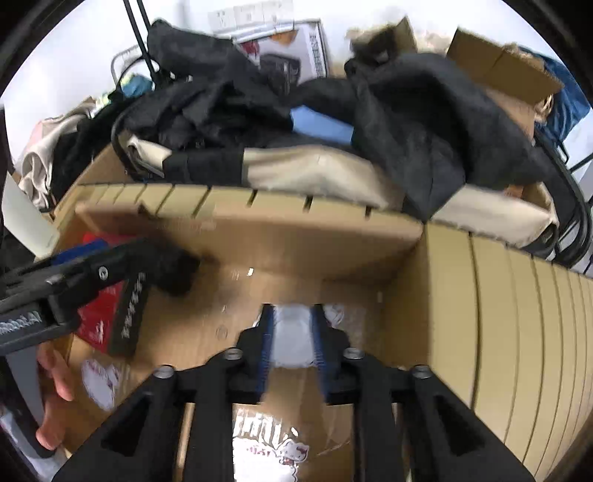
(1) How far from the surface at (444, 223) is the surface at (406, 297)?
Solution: 0.130 metres
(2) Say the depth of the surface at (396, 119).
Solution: 0.167 metres
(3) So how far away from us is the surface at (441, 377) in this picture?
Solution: 0.126 metres
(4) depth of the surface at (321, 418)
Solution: 0.120 metres
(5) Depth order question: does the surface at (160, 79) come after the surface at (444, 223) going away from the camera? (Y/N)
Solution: Y
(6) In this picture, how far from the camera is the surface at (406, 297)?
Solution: 0.117 metres
